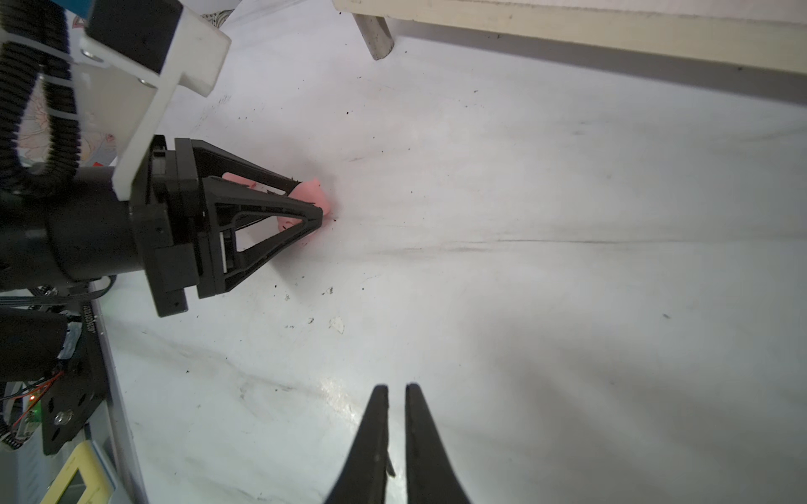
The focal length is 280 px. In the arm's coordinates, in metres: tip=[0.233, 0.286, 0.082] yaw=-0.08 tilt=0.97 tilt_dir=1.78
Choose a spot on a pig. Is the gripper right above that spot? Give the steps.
Pig: pixel (312, 191)
Spot straight below the gripper: (440, 391)
Gap right in the image ≈ -0.088 m
Gap up in the image ≈ 0.132 m
Image right, in the arm's axes = (cos(yaw), sin(yaw)) = (cos(-0.08), sin(-0.08)) = (0.997, -0.080)
Image up, in the arm's axes = (-sin(yaw), cos(yaw)) = (0.080, 0.997)
Move = gap right × image right + gap up × image up = -0.088 × (0.997, -0.080) + 0.132 × (0.080, 0.997) = (-0.077, 0.139) m
New position = tip + move = (0.233, 0.286) + (-0.077, 0.139) = (0.156, 0.425) m
Distance to move = √((-0.077)² + 0.139²) = 0.159 m
Lined up (within 0.02 m)? 0.159 ≥ 0.02, so no
